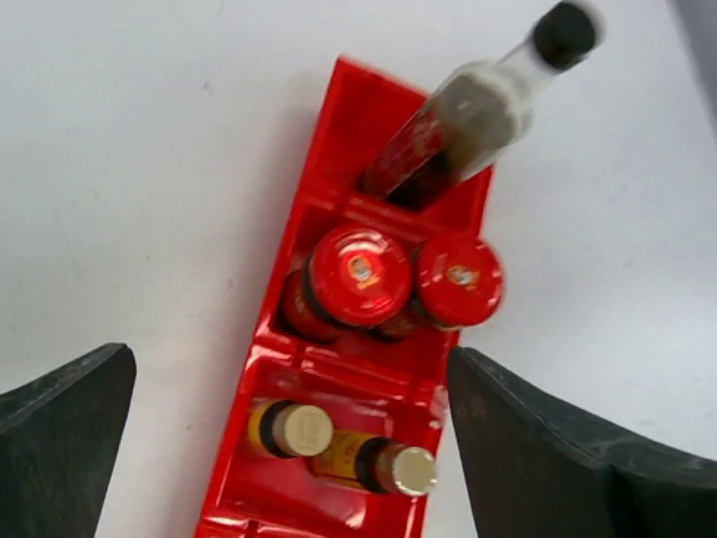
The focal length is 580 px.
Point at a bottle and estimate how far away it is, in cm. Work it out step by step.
Pixel: (476, 115)
Opposite edges: (452, 74), (515, 140)
Span in the image = sqrt((515 - 452)^2 + (140 - 74)^2) = 91 px
Actual span ≈ 5.8 cm
Depth = focal length * actual span / span in the image = 580 * 5.8 / 91 = 37.0 cm
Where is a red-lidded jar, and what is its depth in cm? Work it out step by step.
Pixel: (353, 281)
Opposite edges: (309, 255), (385, 320)
Span in the image = sqrt((385 - 309)^2 + (320 - 255)^2) = 100 px
Actual span ≈ 6.3 cm
Depth = focal length * actual span / span in the image = 580 * 6.3 / 100 = 36.5 cm
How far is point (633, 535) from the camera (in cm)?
6.4
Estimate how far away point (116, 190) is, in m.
0.47
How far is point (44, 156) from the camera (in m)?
0.46
